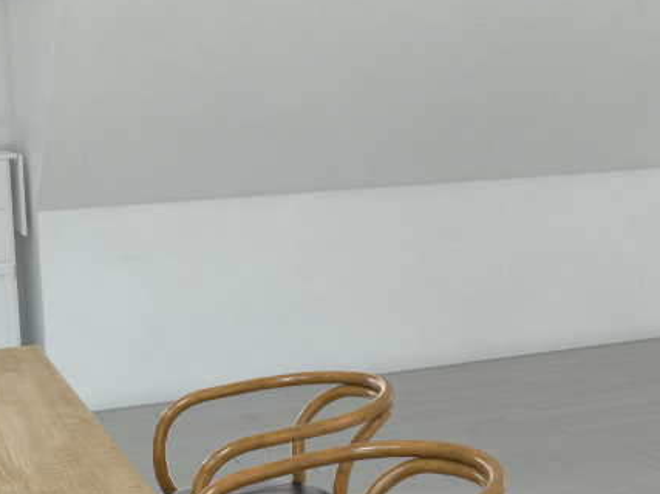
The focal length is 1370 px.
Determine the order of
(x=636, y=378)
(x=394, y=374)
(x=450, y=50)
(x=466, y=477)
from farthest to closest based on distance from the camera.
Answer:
1. (x=394, y=374)
2. (x=636, y=378)
3. (x=450, y=50)
4. (x=466, y=477)

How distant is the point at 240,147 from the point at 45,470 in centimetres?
386

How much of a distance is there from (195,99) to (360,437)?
2.98 metres

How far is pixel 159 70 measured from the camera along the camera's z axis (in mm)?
5464

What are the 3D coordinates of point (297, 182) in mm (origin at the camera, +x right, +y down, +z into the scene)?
(-147, -299, 6429)

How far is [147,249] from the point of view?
6319 mm

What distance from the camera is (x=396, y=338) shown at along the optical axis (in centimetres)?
674

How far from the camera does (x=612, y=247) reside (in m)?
7.08

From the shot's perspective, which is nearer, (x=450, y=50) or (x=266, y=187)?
(x=450, y=50)

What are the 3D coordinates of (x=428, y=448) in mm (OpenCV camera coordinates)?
(185, 375, 2564)

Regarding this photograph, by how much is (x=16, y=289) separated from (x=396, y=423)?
6.14ft

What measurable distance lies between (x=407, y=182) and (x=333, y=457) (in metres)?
4.12

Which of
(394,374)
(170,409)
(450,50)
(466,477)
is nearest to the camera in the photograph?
(466,477)

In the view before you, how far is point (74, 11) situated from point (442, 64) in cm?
160

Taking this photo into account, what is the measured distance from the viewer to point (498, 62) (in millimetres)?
5927

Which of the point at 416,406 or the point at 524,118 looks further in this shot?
the point at 524,118

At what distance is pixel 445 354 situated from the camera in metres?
6.83

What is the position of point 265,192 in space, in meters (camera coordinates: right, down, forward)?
(-0.30, -0.26, 6.44)

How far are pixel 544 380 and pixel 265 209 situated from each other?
5.02 feet

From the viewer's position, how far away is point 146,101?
221 inches

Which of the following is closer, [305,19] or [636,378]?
[305,19]

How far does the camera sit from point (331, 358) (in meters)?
6.64

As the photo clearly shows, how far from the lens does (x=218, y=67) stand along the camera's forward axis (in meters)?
5.53
